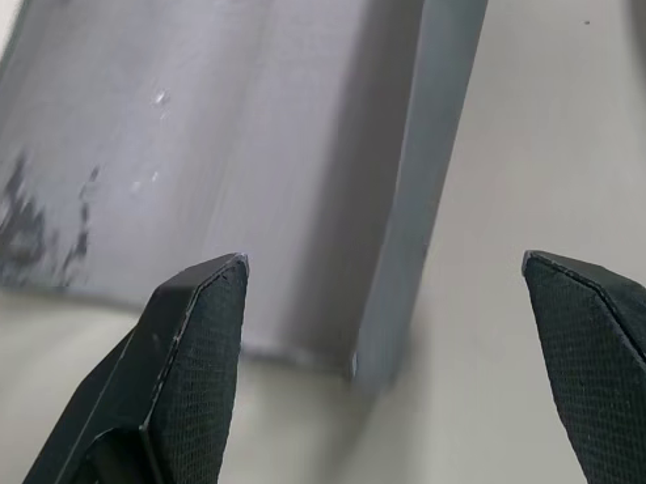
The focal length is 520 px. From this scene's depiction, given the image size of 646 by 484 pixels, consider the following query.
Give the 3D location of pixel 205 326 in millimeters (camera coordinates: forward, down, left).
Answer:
(78, 13, 18)

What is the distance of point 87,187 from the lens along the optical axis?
0.455 feet

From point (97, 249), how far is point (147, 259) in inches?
0.55

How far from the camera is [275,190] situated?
13.2cm

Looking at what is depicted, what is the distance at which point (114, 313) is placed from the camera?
132mm

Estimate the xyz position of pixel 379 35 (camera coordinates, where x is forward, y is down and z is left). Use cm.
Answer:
(13.5, -5.5, -1.5)

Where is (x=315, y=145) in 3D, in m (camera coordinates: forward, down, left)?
(0.132, -0.025, 0.002)

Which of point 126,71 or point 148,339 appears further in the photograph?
point 126,71

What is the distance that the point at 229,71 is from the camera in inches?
5.53

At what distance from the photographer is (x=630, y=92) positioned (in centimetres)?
12.7

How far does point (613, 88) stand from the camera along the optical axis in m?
0.13

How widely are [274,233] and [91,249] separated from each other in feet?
0.16

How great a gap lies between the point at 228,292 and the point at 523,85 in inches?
3.55

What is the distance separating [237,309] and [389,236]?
3.9cm

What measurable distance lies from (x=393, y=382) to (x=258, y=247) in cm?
4.6

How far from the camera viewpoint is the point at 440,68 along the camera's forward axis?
126mm

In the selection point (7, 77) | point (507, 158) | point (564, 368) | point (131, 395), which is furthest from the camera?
point (7, 77)

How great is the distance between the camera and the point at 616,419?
0.07 metres

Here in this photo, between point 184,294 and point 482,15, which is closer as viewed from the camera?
point 184,294

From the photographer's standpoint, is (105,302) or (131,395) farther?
(105,302)

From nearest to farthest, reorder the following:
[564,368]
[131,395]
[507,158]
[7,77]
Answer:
[131,395]
[564,368]
[507,158]
[7,77]

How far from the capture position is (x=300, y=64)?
0.14 metres

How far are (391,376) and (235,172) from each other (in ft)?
0.21
